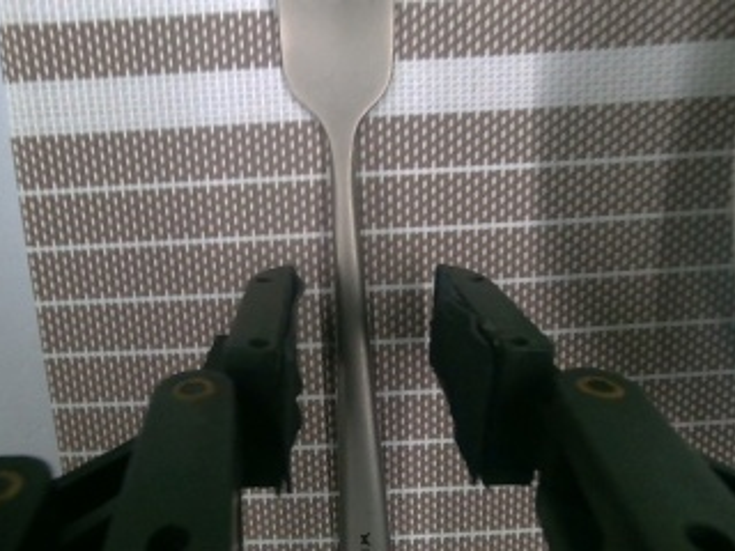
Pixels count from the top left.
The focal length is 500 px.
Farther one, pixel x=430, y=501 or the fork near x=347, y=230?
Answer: Pixel x=430, y=501
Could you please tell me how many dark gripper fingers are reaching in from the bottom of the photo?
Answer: Two
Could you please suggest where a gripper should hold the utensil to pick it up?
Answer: Around the middle of its handle
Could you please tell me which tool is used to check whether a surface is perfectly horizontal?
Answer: A spirit level
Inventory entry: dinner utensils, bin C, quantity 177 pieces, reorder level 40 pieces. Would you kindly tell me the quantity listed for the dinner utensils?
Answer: 177 pieces
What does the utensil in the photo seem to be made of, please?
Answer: Metal, probably stainless steel
